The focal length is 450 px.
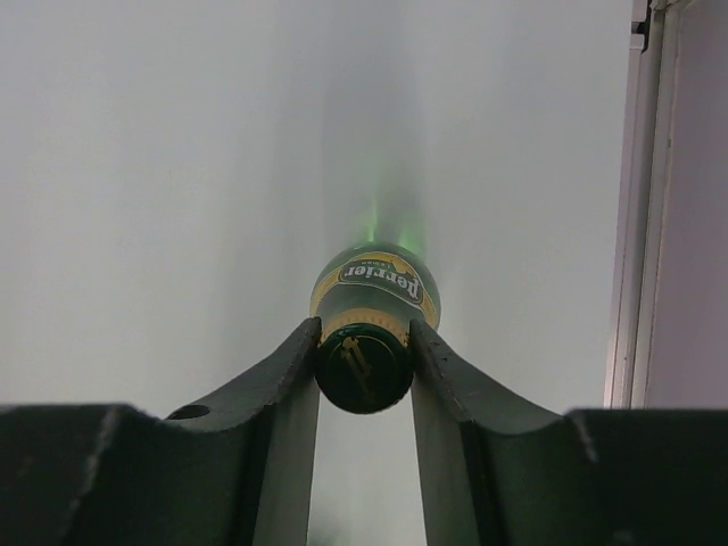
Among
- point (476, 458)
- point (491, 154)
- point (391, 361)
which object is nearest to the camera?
point (476, 458)

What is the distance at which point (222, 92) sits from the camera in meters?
0.301

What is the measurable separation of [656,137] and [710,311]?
0.404ft

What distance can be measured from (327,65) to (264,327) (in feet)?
0.601

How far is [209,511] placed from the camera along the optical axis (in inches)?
2.17

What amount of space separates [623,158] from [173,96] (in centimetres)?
31.1

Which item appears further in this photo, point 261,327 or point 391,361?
point 261,327

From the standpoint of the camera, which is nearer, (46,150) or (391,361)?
(391,361)

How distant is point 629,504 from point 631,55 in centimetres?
35.3

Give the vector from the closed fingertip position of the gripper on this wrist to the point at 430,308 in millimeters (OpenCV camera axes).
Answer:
(25, -4, 26)

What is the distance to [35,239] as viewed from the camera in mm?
313

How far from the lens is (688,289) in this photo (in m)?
0.289

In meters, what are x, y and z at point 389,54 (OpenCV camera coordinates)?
(0.014, -0.148, 0.296)

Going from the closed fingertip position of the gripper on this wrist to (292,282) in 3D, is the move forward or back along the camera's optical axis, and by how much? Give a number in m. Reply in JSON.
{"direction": "forward", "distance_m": 0.158}

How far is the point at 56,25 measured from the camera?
304mm

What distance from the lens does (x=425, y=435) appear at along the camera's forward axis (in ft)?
0.359

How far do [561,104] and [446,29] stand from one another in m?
0.091

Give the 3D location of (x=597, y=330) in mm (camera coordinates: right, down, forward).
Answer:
(156, 38, 301)

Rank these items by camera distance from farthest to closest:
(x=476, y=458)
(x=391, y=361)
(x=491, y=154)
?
(x=491, y=154), (x=391, y=361), (x=476, y=458)

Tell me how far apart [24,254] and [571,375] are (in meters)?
0.394

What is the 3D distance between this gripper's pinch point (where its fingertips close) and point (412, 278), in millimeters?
33

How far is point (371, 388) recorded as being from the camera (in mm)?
118

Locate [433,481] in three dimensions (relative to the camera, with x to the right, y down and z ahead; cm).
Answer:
(1.4, 4.5, 9.7)

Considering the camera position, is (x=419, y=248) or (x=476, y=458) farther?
(x=419, y=248)

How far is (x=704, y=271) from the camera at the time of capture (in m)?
0.279

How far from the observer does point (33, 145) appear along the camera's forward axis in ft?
1.014

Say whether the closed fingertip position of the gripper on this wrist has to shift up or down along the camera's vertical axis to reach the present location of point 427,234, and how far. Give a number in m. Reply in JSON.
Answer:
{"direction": "up", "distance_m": 0.044}
